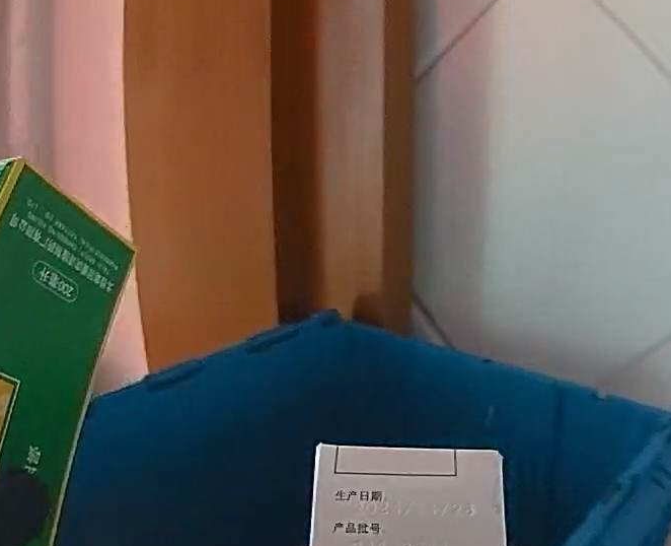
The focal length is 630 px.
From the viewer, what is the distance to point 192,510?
555 millimetres

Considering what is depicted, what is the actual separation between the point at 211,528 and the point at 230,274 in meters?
0.310

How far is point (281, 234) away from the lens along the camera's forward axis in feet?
2.343

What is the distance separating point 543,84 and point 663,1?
0.161 m

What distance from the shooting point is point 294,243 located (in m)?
0.727

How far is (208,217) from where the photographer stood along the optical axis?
770 millimetres

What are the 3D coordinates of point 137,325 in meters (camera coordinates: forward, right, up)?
(1.224, -0.401, -0.093)

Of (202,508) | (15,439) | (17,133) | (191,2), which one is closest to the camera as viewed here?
(15,439)

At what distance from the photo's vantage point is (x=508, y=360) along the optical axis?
71.4 centimetres

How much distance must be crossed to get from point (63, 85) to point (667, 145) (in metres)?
1.213

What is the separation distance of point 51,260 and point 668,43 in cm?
59.6

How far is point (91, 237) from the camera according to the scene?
0.162 metres

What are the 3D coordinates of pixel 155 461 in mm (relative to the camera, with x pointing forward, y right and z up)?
(527, -164, -161)

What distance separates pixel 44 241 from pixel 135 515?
17.24 inches

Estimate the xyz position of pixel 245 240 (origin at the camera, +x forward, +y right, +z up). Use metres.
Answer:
(0.731, -0.105, 0.040)

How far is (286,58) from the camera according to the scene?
26.60 inches

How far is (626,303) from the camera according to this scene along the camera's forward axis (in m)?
0.609

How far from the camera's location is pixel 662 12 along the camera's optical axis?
0.529m

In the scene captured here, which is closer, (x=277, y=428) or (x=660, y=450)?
(x=660, y=450)

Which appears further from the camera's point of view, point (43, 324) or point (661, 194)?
point (661, 194)

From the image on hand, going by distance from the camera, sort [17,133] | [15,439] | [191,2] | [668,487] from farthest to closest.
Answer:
[17,133] > [191,2] > [668,487] > [15,439]

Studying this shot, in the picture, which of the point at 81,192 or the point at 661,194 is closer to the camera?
the point at 661,194

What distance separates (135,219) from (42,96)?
0.644m
